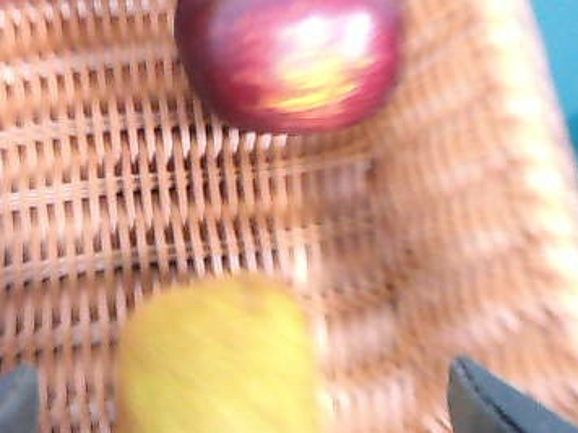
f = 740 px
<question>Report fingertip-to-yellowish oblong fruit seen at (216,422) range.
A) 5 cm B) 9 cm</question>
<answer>A)</answer>
